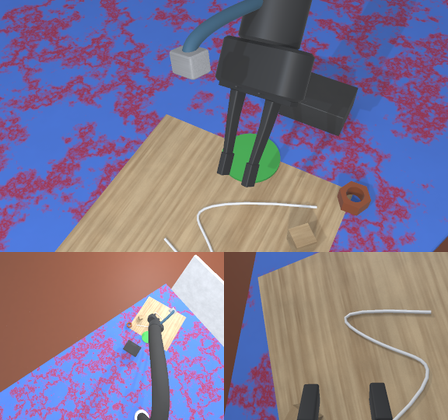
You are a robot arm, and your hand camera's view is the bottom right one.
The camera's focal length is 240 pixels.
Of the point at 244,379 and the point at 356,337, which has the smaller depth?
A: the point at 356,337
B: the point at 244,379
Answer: A
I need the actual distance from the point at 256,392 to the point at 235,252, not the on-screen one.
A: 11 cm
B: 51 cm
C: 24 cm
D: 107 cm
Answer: D
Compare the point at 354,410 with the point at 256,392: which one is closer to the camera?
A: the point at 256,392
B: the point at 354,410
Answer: B
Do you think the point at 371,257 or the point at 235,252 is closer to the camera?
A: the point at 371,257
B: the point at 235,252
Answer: A
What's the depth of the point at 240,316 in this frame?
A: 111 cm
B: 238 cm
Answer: A
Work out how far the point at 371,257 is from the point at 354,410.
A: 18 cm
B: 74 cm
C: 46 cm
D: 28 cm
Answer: A
